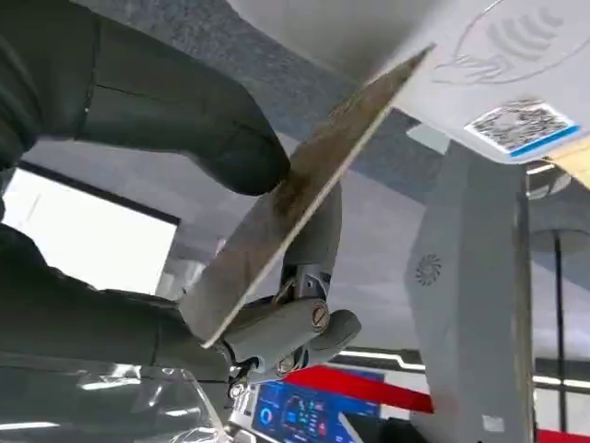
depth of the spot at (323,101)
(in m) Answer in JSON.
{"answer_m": 1.43}
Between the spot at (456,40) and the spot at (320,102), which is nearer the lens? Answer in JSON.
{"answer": "spot at (456,40)"}
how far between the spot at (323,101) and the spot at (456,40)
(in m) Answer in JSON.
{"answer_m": 1.39}
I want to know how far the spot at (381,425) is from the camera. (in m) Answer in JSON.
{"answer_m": 1.02}
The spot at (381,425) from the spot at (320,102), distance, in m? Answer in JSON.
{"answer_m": 1.04}
